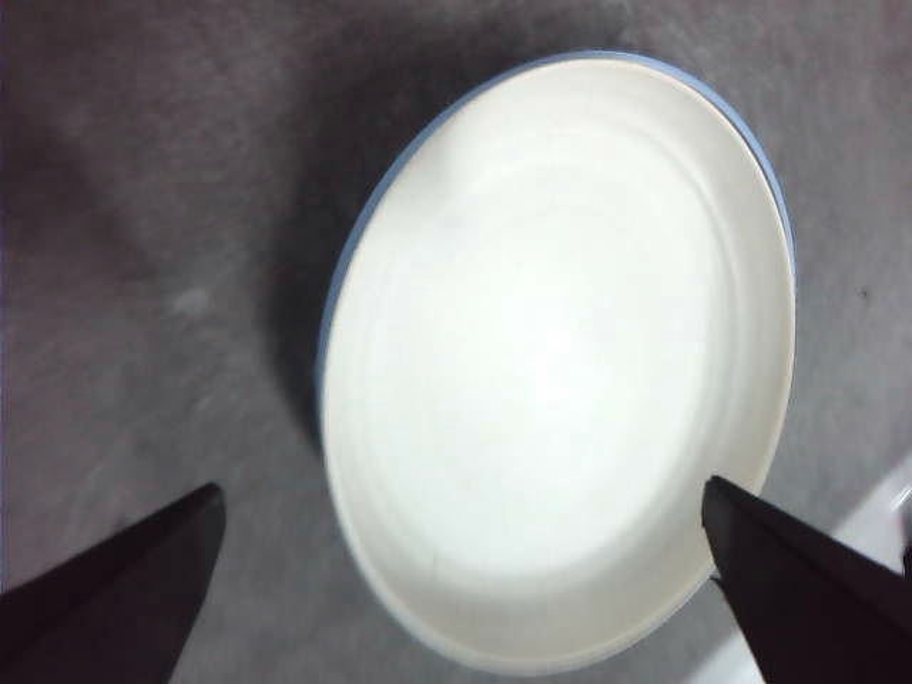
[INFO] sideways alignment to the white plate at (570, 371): 4 cm right
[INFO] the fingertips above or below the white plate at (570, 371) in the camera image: below
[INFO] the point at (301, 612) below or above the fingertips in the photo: below
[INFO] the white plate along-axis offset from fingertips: 12 cm
